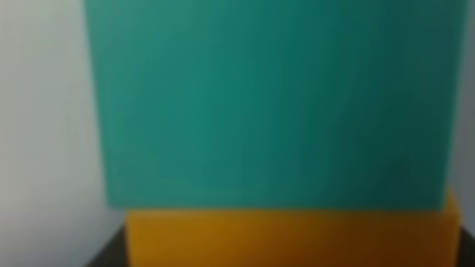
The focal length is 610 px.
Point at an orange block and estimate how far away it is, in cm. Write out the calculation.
Pixel: (192, 258)
Edges: (130, 265), (456, 253)
Size in pixels = sqrt((456 - 130)**2 + (265 - 253)**2) = 326 px
Real size ~ 4.9 cm
Distance = focal length * real size / size in pixels = 610 * 4.9 / 326 = 9.2 cm
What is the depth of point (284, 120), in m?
0.08
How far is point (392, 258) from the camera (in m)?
0.09
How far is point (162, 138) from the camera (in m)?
0.09
